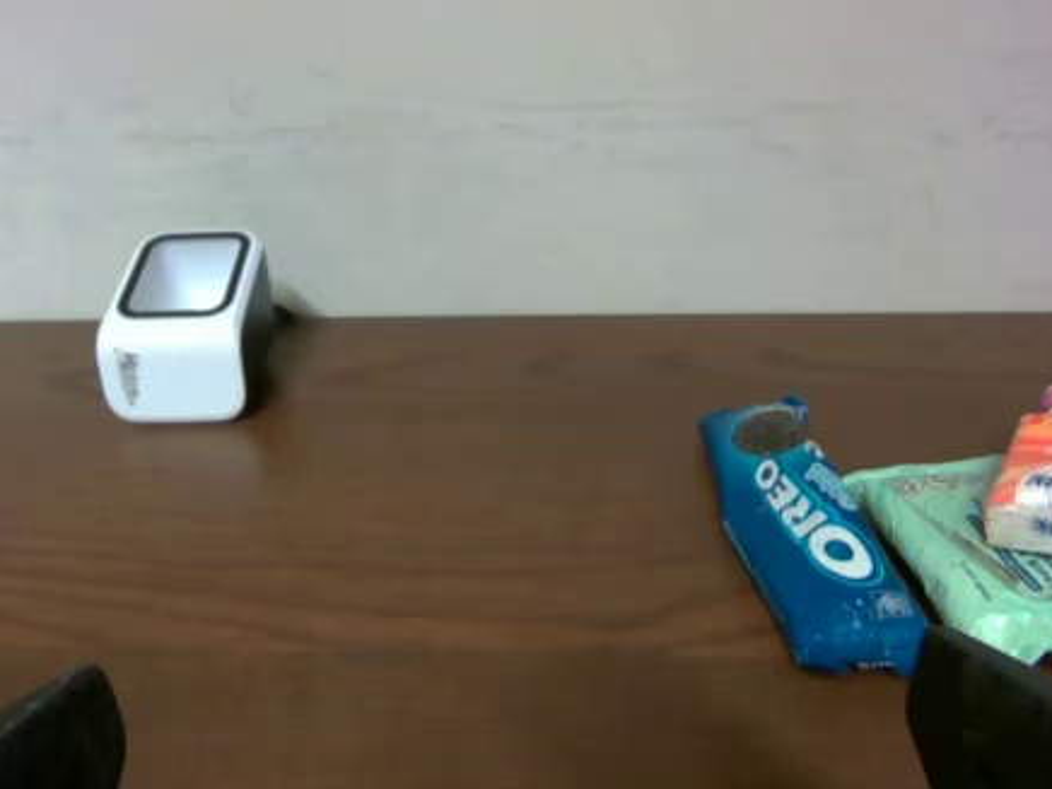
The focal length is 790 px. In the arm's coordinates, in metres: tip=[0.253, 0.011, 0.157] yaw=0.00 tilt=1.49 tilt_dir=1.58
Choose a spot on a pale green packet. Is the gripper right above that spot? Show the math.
Pale green packet: pixel (1038, 604)
Where the gripper would land: below the picture
Offset right in the picture ~ 0.201 m
Offset up in the picture ~ 0.160 m
Picture right, in the arm's axes = (cos(yaw), sin(yaw)) = (cos(0.00), sin(0.00)) = (1.000, 0.000)
Picture up, in the arm's axes = (-sin(yaw), cos(yaw)) = (0.000, 1.000)
Move = offset right * picture right + offset up * picture up = 0.201 * (1.000, 0.000) + 0.160 * (0.000, 1.000) = (0.201, 0.160) m
New position = tip + move = (0.253, 0.011) + (0.201, 0.160) = (0.454, 0.171) m
Distance to move = sqrt(0.201**2 + 0.160**2) = 0.257 m
Lined up (within 0.02 m)? 0.257 >= 0.02, so no
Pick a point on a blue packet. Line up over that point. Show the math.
Blue packet: pixel (850, 616)
Where the gripper would land: below the picture
Offset right in the picture ~ 0.132 m
Offset up in the picture ~ 0.161 m
Picture right, in the arm's axes = (cos(yaw), sin(yaw)) = (cos(0.00), sin(0.00)) = (1.000, 0.000)
Picture up, in the arm's axes = (-sin(yaw), cos(yaw)) = (0.000, 1.000)
Move = offset right * picture right + offset up * picture up = 0.132 * (1.000, 0.000) + 0.161 * (0.000, 1.000) = (0.132, 0.161) m
New position = tip + move = (0.253, 0.011) + (0.132, 0.161) = (0.385, 0.172) m
Distance to move = sqrt(0.132**2 + 0.161**2) = 0.208 m
Already lined up (within 0.02 m)? 0.208 >= 0.02, so no
